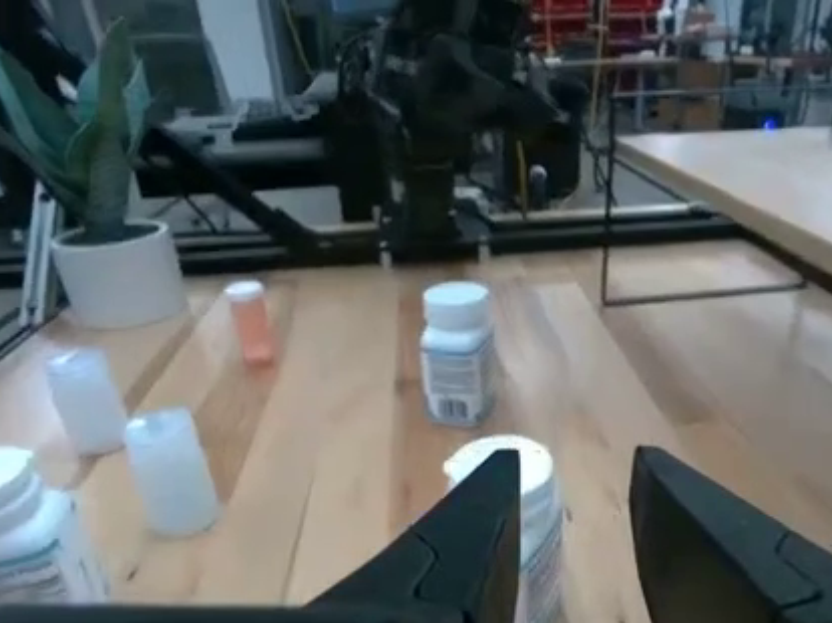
**To push the white cap located at (457, 300) toward the bottle located at (1, 549), should I put my hand on the right or left side of the white cap located at (457, 300), as seen from the camera?
(A) right
(B) left**
A

**From the camera's view, would pushing the bottle located at (1, 549) on its right side make it slide toward the white cap located at (457, 300)?
(A) yes
(B) no**
B

